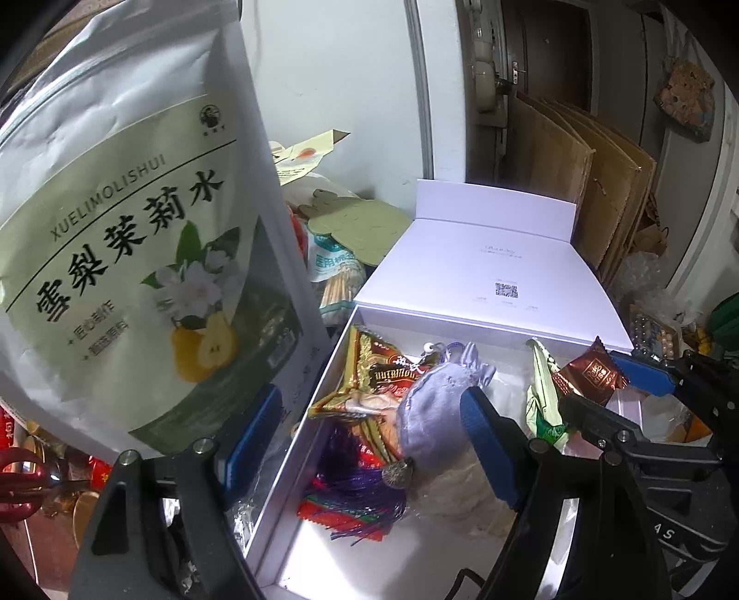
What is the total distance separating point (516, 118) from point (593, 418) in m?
0.809

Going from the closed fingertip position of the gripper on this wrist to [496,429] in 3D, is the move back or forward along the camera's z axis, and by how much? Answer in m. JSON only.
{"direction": "back", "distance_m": 0.049}

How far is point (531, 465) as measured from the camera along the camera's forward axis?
6.5cm

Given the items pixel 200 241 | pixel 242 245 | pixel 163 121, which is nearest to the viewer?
pixel 163 121

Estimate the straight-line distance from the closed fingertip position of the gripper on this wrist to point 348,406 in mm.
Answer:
31

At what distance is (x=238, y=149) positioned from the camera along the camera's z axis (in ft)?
0.335

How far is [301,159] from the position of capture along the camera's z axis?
0.285 metres

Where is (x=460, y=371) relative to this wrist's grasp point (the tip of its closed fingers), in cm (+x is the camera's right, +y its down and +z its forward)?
(4.8, -0.4, 1.0)

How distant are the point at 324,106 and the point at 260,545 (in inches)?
17.71

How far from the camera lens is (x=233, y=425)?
8.1 centimetres

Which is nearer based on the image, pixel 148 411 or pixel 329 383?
pixel 148 411

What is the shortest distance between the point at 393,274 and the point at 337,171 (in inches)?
9.40

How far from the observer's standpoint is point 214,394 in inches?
5.35

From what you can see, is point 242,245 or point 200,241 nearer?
point 200,241

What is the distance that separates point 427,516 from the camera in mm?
149

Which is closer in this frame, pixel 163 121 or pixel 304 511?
pixel 163 121

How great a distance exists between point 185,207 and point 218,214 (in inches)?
0.65

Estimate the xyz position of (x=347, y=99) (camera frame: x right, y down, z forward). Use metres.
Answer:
(-0.026, -0.271, 0.287)

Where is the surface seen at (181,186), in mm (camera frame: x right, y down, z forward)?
(-74, -50, 87)

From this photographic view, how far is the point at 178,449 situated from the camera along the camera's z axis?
12.9 cm

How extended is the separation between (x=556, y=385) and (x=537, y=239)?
243 mm

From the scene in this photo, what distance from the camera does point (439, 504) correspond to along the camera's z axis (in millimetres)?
148

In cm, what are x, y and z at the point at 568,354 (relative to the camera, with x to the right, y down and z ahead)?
(14.5, 3.0, 16.7)

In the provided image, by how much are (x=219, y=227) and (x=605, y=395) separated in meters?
0.220

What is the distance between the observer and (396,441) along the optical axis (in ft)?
0.471

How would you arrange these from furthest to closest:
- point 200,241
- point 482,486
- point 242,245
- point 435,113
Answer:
point 435,113 → point 482,486 → point 242,245 → point 200,241

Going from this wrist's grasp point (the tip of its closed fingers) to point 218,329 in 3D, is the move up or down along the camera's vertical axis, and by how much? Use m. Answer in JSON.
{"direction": "up", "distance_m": 0.026}
